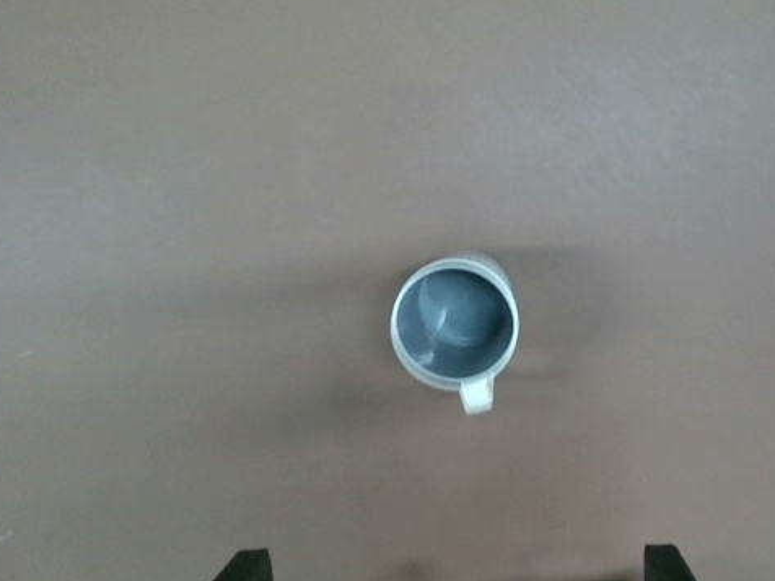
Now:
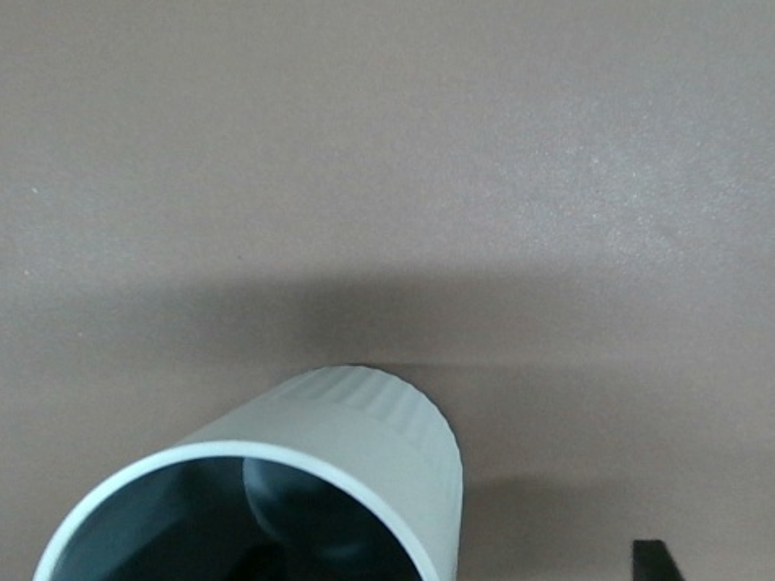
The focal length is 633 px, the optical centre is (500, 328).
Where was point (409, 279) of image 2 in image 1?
[489, 208]
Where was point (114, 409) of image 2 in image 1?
[367, 274]
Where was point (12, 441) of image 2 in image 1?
[324, 291]
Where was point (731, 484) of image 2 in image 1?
[634, 287]
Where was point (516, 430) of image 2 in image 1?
[539, 270]
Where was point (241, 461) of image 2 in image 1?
[422, 292]
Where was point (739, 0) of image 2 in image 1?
[621, 79]
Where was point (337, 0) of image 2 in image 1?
[452, 92]
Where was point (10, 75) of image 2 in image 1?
[317, 135]
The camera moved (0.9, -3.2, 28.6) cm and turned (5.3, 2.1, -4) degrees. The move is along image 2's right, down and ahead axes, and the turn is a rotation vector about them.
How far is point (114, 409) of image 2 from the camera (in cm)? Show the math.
Match in image 1: (367, 274)
Lens distortion: small
With the camera's turn undone = (367, 274) rotated by (-5.3, -2.1, 4) degrees = (345, 322)
Disparity in x = 345 - 114 = 231 px
Pixels from centre = 345 - 500 = -155 px
Depth = (focal length · move right - pixels from centre · move ahead) / disparity = (633 · 0.9 - (-155) · 28.6) / 231 = (569.7 - (-4433)) / 231 = 5002.7 / 231 = 21.7 cm
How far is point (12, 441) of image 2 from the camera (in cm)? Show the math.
Match in image 1: (324, 291)
Lens distortion: small
With the camera's turn undone = (324, 291) rotated by (-5.3, -2.1, 4) degrees = (300, 336)
Disparity in x = 300 - 12 = 288 px
Pixels from centre = 300 - 500 = -200 px
Depth = (focal length · move right - pixels from centre · move ahead) / disparity = (633 · 0.9 - (-200) · 28.6) / 288 = (569.7 - (-5720)) / 288 = 6289.7 / 288 = 21.8 cm
